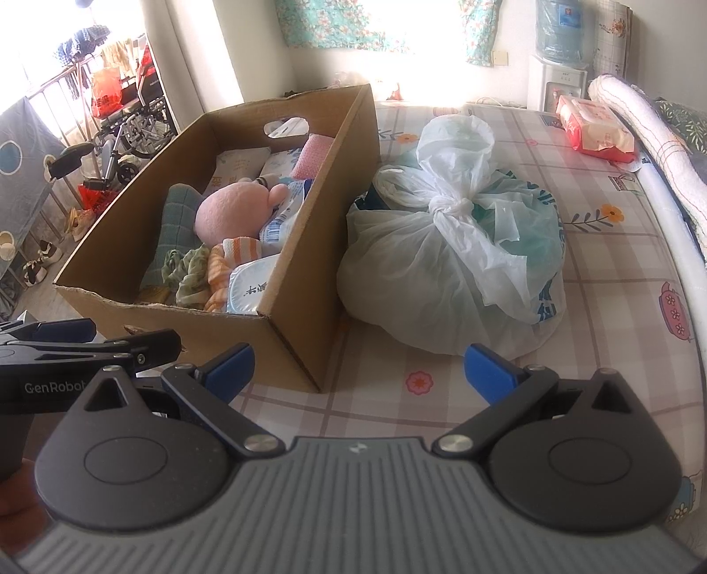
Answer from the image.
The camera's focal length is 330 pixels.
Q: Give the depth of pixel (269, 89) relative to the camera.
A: Around 67 inches.
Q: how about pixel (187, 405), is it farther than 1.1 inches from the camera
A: Yes.
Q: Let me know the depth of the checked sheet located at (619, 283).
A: Around 11 inches.
